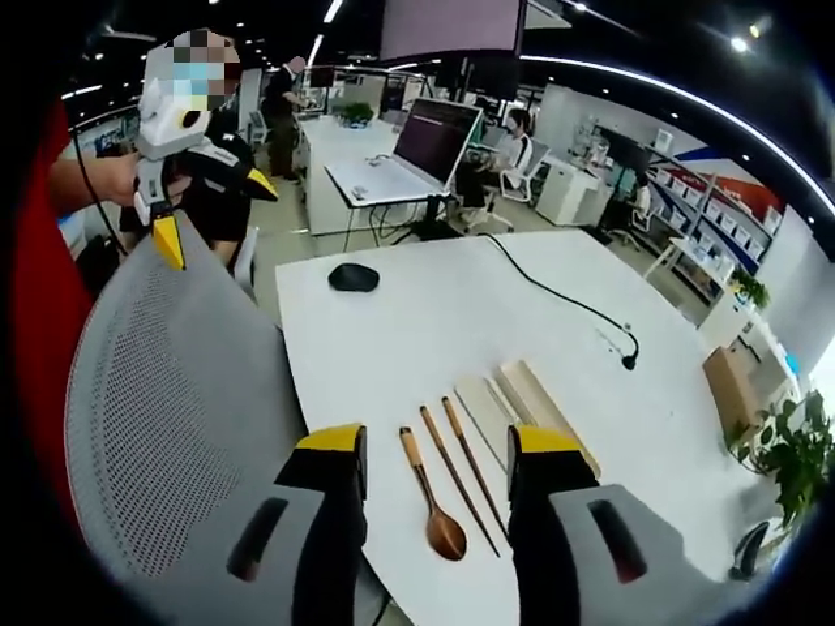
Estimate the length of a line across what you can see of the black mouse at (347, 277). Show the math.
True size ≈ 9.8 cm
Opposite edges: (329, 277), (379, 277)
Size in the image = 379 − 329 = 50 px
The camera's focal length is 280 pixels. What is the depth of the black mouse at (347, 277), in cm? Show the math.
Distance = focal length × true size ÷ size in the image = 280 × 9.8 ÷ 50 = 54.9 cm
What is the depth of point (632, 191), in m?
3.133
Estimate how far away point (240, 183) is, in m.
0.233
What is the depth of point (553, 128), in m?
4.738
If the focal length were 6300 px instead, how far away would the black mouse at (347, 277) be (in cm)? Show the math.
Distance = focal length × true size ÷ size in the image = 6300 × 9.8 ÷ 50 = 1234.8 cm
